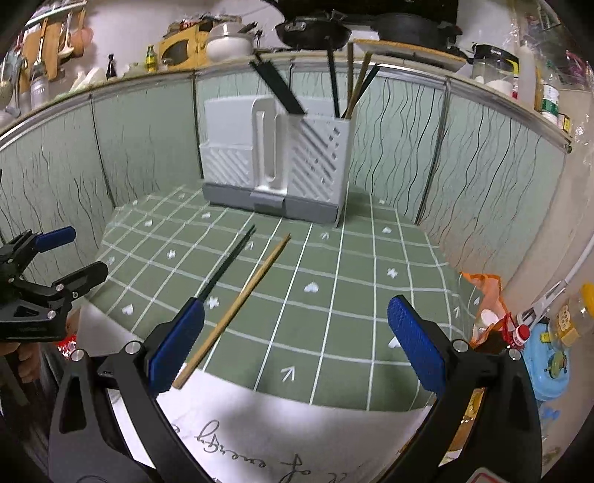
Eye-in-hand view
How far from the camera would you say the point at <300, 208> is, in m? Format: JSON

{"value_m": 0.341}

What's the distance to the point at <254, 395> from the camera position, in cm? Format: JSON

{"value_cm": 15.6}

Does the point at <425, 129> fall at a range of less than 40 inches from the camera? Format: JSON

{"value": true}

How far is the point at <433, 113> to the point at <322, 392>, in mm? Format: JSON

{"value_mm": 628}

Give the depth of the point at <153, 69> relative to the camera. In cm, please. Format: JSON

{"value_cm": 85.3}

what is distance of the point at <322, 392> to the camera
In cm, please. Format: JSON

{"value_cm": 16.0}

